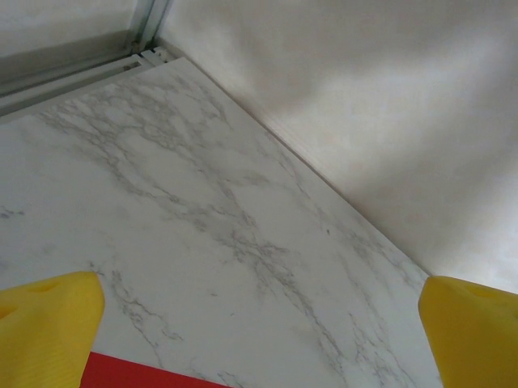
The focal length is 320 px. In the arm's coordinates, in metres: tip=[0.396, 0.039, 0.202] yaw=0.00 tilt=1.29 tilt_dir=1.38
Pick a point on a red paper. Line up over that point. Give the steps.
Red paper: at (105, 371)
Going straight down, the gripper lands at: (108, 386)
Gap right in the image ≈ -0.005 m
Gap up in the image ≈ 0.009 m
Image right, in the arm's axes = (cos(yaw), sin(yaw)) = (cos(0.00), sin(0.00)) = (1.000, 0.000)
Image up, in the arm's axes = (-sin(yaw), cos(yaw)) = (0.000, 1.000)
Move = gap right × image right + gap up × image up = -0.005 × (1.000, 0.000) + 0.009 × (0.000, 1.000) = (-0.005, 0.009) m
Target = tip + move = (0.396, 0.039) + (-0.005, 0.009) = (0.391, 0.048) m
Length of the move = √((-0.005)² + 0.009²) = 0.010 m
Lined up to begin with (within 0.02 m)? 0.010 < 0.02, so yes
